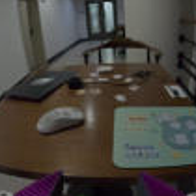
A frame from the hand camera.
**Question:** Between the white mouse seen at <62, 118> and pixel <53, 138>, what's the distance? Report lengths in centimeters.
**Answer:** 5.5 centimetres.

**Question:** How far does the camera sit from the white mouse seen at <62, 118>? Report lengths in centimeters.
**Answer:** 39.1 centimetres.

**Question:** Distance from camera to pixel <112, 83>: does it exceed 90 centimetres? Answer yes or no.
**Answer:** No.

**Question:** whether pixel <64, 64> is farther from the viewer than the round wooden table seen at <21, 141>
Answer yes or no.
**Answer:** Yes.

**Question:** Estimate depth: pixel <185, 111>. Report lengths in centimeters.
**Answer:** 42.6 centimetres.

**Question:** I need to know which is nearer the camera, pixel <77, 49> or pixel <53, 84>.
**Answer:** Pixel <53, 84>.

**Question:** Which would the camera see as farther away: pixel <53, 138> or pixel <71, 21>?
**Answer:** Pixel <71, 21>.

